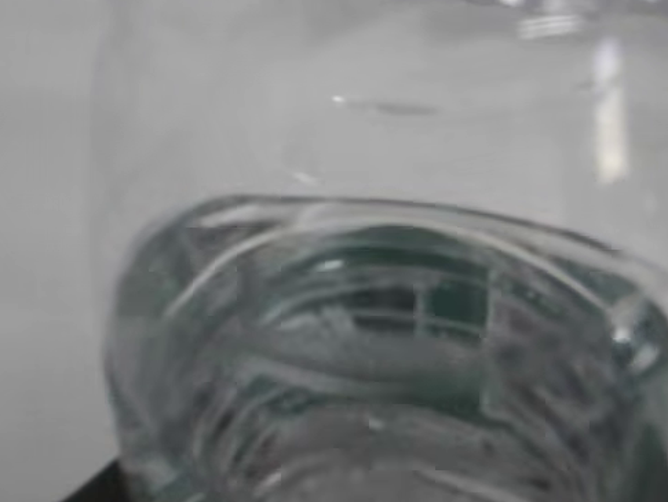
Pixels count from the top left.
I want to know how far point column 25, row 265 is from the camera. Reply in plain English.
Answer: Depth: 0.230 meters.
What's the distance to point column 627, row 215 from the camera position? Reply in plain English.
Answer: Around 0.284 meters.
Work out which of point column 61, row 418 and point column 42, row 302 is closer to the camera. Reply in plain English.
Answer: That's point column 61, row 418.
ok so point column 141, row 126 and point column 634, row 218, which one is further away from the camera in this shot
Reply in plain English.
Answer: The more distant is point column 141, row 126.
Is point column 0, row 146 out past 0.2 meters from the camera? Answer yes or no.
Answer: yes
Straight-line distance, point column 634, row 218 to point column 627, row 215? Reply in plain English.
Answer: Estimated: 0.003 meters.
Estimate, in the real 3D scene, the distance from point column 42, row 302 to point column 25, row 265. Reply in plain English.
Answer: Close to 0.023 meters.
